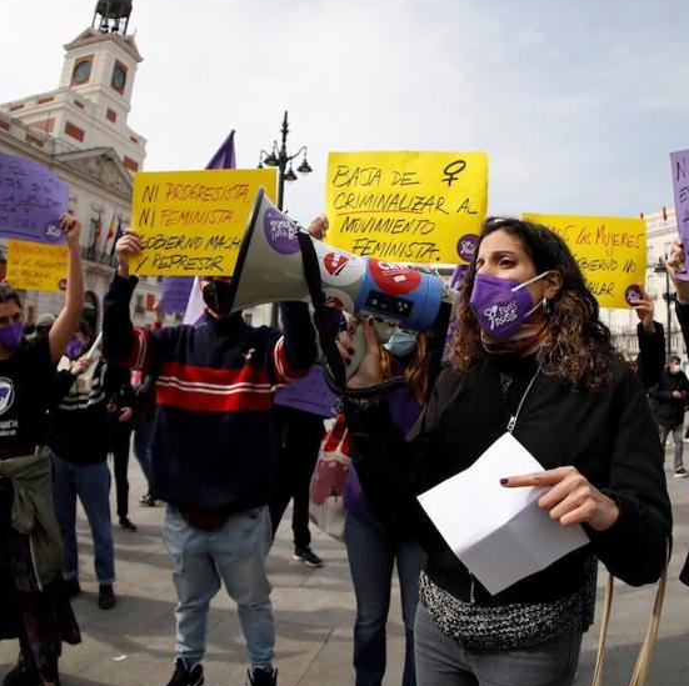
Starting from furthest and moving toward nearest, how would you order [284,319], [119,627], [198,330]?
[119,627] → [198,330] → [284,319]

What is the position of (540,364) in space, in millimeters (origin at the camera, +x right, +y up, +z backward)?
(498, -53, -1658)

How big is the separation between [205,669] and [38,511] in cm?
127

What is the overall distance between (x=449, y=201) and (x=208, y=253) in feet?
5.19

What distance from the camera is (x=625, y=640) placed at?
13.4 feet

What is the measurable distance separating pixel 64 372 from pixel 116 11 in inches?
2422

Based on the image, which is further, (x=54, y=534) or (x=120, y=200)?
(x=120, y=200)

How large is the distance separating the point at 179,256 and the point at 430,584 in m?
2.59

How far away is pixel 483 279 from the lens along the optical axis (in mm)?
1740

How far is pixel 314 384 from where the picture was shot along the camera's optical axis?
4.48 m

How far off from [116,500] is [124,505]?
657mm

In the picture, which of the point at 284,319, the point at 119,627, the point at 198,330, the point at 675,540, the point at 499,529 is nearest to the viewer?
the point at 499,529

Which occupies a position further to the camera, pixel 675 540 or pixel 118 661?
pixel 675 540

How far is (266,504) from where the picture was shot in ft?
10.9

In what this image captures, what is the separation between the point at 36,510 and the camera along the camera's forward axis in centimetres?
329

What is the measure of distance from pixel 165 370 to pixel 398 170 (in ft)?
6.80

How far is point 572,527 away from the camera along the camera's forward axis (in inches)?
54.0

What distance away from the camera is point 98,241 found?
4392 centimetres

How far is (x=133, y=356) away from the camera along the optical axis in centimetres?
314

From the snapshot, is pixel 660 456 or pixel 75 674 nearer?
pixel 660 456

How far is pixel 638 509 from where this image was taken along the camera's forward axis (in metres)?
1.38

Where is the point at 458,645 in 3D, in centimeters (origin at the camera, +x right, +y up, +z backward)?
(28, -74, -165)

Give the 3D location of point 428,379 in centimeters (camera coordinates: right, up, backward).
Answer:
(33, -14, -261)
